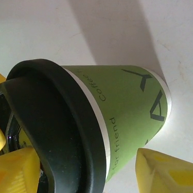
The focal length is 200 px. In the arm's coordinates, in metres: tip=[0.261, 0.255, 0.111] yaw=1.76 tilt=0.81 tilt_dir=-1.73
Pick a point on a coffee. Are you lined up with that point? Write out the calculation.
Coffee: pixel (128, 106)
Where the gripper would land if it went straight down: (88, 157)
Offset right in the picture: about -0.001 m
Offset up in the picture: about 0.017 m
Picture right, in the arm's axes = (cos(yaw), sin(yaw)) = (cos(1.76), sin(1.76)) = (-0.188, 0.982)
Picture up, in the arm's axes = (-sin(yaw), cos(yaw)) = (-0.982, -0.188)
Move = offset right * picture right + offset up * picture up = -0.001 * (-0.188, 0.982) + 0.017 * (-0.982, -0.188) = (-0.017, -0.004) m
Target = tip + move = (0.261, 0.255) + (-0.017, -0.004) = (0.244, 0.251) m
Length of the move = sqrt((-0.017)^2 + (-0.004)^2) = 0.017 m
Lined up (within 0.02 m)? 0.017 < 0.02, so yes
